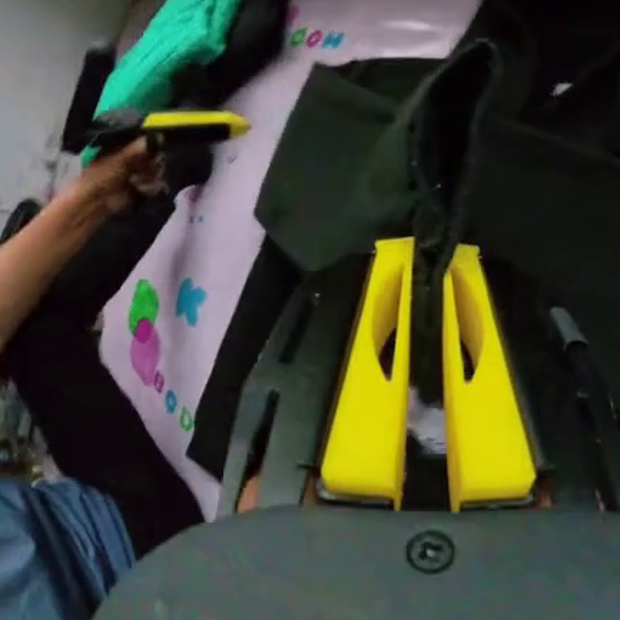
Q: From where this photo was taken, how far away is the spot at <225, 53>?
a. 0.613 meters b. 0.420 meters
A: a
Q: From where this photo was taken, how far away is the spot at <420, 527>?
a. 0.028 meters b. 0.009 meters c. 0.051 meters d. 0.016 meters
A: c
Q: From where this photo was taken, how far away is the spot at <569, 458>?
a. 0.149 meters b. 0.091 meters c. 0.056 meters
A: c
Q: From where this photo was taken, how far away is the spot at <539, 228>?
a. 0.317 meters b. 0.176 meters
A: a
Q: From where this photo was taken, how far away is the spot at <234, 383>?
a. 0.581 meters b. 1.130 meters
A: a
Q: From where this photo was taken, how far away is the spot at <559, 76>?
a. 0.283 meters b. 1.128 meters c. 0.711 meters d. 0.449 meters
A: a
